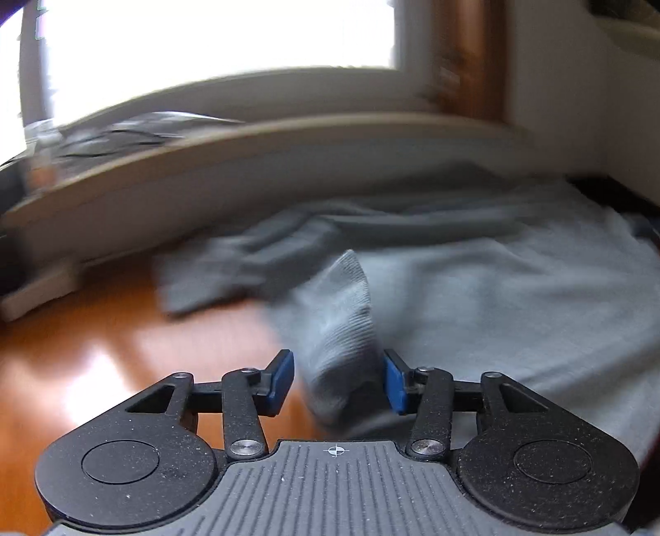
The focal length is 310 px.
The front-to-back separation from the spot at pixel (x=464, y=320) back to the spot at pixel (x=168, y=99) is 129 mm.
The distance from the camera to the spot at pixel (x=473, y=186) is 417 mm.
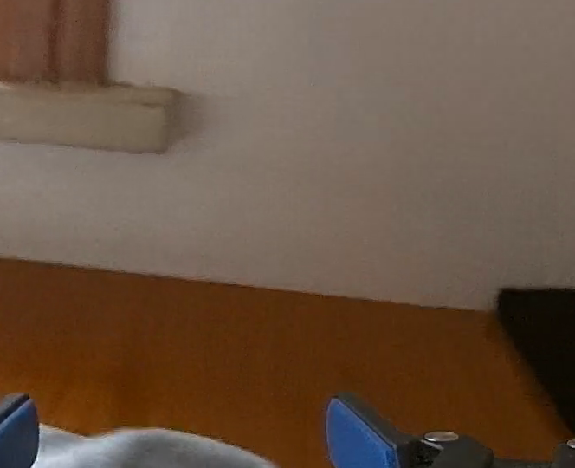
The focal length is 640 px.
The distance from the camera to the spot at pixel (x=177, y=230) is 385 mm.
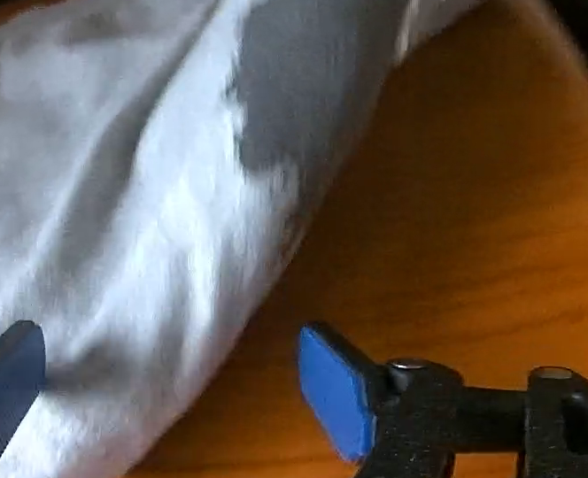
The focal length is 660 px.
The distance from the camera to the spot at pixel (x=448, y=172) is 239 mm.
